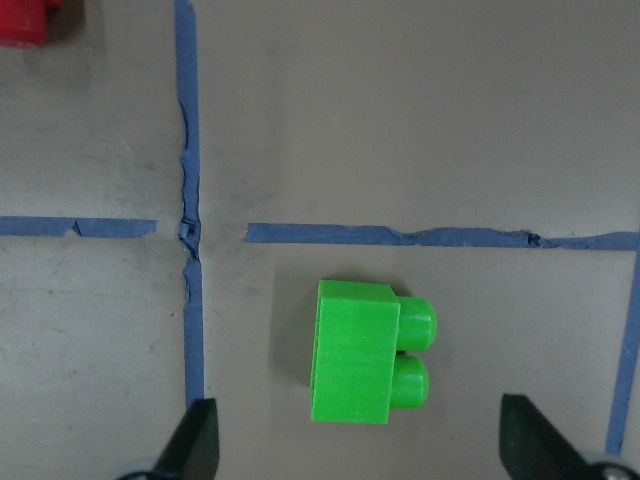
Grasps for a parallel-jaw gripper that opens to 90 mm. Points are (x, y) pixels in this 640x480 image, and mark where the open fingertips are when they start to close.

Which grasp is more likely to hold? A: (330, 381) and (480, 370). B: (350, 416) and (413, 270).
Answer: B

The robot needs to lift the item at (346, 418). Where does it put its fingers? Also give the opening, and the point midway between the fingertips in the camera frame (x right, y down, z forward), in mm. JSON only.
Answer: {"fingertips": [[293, 337], [445, 347]], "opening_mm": 80, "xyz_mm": [25, 54, 244]}

